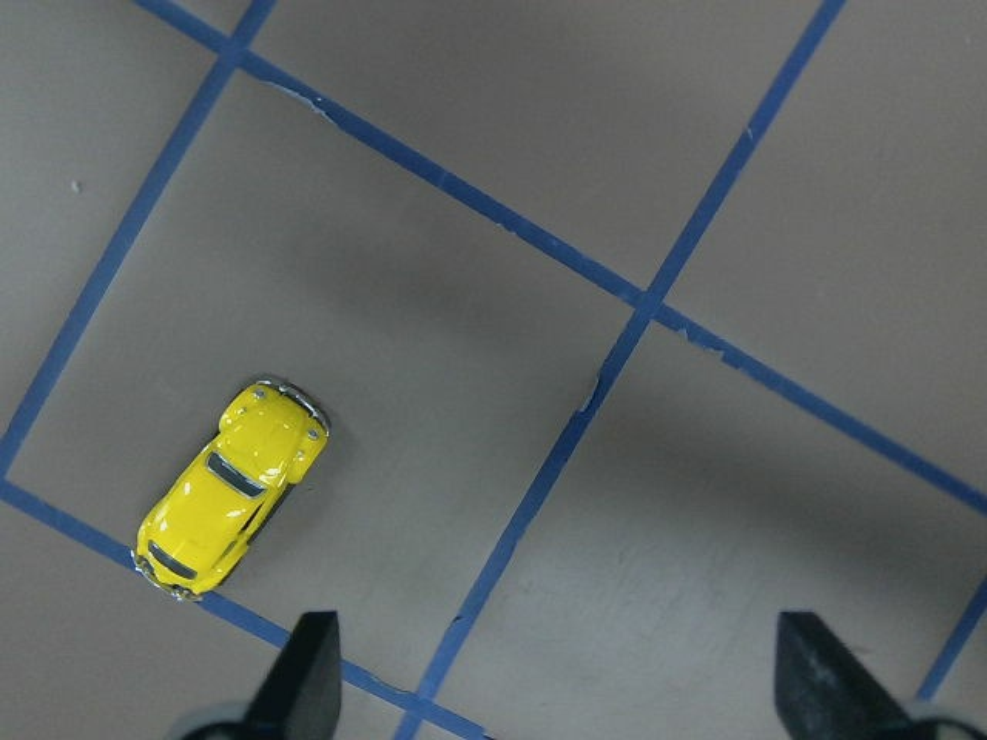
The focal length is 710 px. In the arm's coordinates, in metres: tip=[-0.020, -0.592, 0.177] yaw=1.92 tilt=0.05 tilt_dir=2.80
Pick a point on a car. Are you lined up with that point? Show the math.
Car: pixel (196, 532)
Where the gripper would land: (513, 470)
Offset right in the image ≈ -0.139 m
Offset up in the image ≈ -0.021 m
Image right, in the arm's axes = (cos(yaw), sin(yaw)) = (cos(1.92), sin(1.92)) = (-0.342, 0.940)
Image up, in the arm's axes = (-sin(yaw), cos(yaw)) = (-0.940, -0.342)
Move = offset right * image right + offset up * image up = -0.139 * (-0.342, 0.940) + (-0.021) * (-0.940, -0.342) = (0.067, -0.123) m
Target = tip + move = (-0.020, -0.592) + (0.067, -0.123) = (0.047, -0.715) m
Distance to move = sqrt(0.067^2 + (-0.123)^2) = 0.140 m
Lined up (within 0.02 m)? 0.140 >= 0.02, so no
